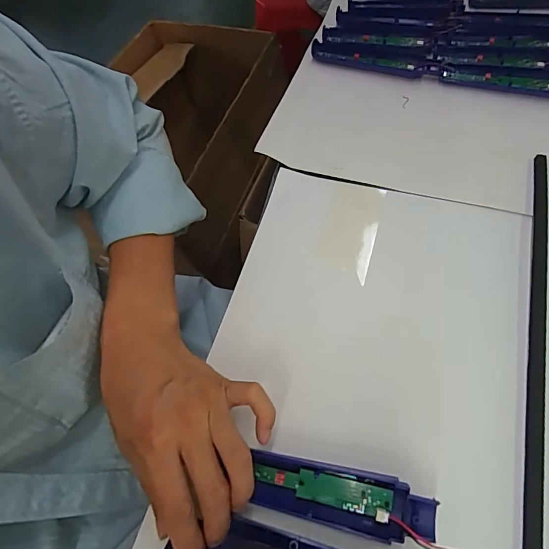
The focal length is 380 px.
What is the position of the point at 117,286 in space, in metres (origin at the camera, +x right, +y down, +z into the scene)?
(-0.122, 0.004, 0.341)

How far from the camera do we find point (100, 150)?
316 mm

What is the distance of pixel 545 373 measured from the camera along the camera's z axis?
302 millimetres

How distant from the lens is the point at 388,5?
0.508 metres

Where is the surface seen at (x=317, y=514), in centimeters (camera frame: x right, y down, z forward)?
(3.5, 16.4, 29.9)

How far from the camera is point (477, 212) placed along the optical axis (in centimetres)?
36.8

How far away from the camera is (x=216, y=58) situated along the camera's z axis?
103.6cm

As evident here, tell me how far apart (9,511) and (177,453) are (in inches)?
4.91

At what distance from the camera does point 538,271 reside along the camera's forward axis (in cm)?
33.0

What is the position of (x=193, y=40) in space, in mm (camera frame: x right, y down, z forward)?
(-215, -643, 998)

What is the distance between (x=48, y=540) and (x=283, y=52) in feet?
3.184

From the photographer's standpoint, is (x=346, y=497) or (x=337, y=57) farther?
(x=337, y=57)

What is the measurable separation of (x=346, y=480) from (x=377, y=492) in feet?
0.075

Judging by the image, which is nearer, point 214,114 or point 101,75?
point 101,75

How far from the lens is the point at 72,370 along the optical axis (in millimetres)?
321

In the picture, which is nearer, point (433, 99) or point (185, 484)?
point (185, 484)

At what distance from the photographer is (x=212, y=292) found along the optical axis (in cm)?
54.9

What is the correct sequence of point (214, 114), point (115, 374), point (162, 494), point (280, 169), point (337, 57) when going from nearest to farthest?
point (162, 494) → point (115, 374) → point (280, 169) → point (337, 57) → point (214, 114)

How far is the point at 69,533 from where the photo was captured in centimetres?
37.7

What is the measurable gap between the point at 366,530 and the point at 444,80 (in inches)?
19.05

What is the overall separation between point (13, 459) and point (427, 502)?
11.31 inches

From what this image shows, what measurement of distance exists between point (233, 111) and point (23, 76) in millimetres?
665

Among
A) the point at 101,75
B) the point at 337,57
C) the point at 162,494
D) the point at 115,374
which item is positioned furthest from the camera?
the point at 337,57
